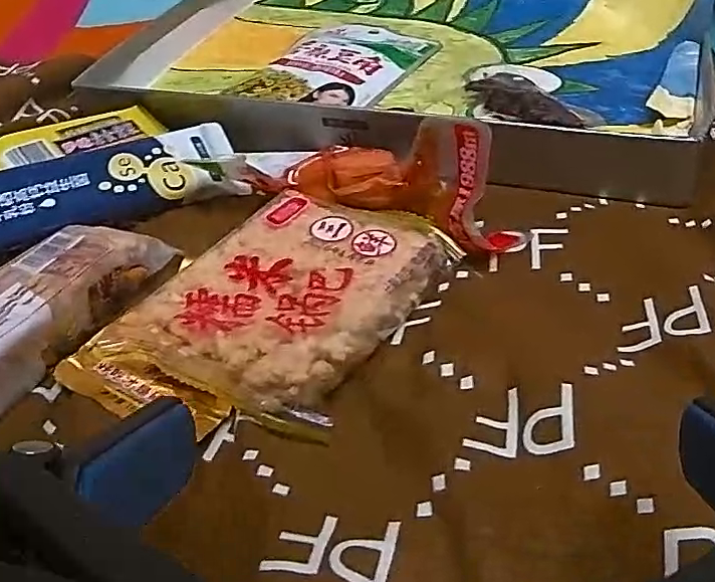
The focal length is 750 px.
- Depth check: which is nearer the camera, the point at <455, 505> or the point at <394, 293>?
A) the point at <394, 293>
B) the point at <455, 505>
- B)
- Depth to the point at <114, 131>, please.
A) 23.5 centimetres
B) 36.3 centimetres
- B)
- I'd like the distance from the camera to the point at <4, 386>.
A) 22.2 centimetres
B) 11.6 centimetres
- A)
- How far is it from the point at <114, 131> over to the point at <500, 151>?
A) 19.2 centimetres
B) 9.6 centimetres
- A)
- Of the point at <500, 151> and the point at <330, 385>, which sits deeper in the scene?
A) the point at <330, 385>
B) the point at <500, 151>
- B)
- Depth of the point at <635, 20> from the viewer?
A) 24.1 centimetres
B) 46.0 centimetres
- B)
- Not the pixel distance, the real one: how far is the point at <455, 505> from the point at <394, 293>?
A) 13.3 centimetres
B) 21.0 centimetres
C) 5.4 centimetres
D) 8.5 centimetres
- D)
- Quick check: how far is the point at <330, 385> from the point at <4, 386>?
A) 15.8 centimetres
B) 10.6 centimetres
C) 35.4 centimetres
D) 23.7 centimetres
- B)
